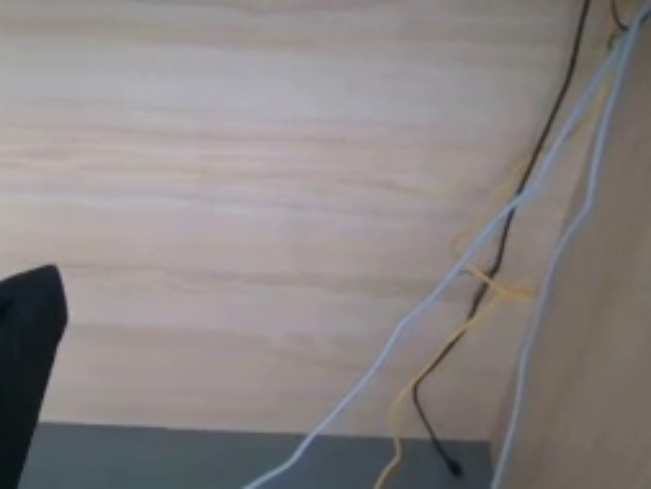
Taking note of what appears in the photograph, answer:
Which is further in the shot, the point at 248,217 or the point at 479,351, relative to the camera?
the point at 479,351

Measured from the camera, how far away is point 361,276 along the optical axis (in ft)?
3.561

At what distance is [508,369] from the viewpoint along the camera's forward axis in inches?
46.42

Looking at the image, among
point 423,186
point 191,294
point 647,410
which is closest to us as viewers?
point 647,410

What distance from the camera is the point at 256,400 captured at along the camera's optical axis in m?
1.252

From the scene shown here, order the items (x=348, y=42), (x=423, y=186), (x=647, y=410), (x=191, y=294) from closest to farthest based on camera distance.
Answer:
(x=647, y=410) < (x=348, y=42) < (x=423, y=186) < (x=191, y=294)

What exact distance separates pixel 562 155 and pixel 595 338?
0.665 ft

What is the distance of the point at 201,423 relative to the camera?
129.0 cm

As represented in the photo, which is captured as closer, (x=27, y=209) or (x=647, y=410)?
(x=647, y=410)

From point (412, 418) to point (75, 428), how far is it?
50.7cm

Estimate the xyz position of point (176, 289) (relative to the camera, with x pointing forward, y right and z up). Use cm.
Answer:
(110.6, -19.1, -6.0)

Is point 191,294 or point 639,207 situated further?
point 191,294

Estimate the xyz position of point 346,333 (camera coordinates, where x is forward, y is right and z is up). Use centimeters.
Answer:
(115.4, 2.8, -12.1)

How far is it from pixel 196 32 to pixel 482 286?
18.34 inches

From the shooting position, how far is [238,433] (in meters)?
1.283

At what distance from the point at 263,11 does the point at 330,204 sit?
0.242 m

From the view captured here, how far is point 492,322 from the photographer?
44.17 inches

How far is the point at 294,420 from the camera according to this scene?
1277 mm

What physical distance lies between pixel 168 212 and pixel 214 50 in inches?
8.61

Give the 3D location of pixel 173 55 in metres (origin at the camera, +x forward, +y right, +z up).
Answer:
(0.896, -0.153, 0.189)

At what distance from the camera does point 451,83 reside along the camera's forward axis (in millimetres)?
910

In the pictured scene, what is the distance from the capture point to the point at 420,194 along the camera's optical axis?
1000 millimetres

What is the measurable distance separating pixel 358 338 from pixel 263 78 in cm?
40.0
